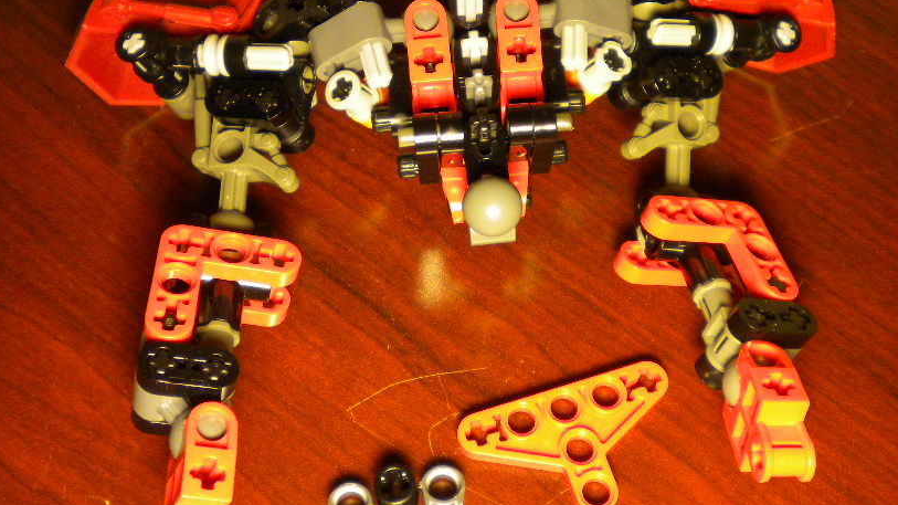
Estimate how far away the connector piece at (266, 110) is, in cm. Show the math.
Endpoints: (207, 88), (314, 138)
Actual span ≈ 2.2 cm
Span in the image = √((314 - 207)² + (138 - 88)²) = 118 px
Focal length ≈ 1140 px
Depth = focal length · actual span / span in the image = 1140 · 2.2 / 118 = 21.3 cm
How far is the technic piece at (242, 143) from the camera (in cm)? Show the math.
Endpoints: (197, 75), (251, 230)
Actual span ≈ 3.0 cm
Span in the image = √((251 - 197)² + (230 - 75)²) = 164 px
Depth = focal length · actual span / span in the image = 1140 · 3.0 / 164 = 20.9 cm
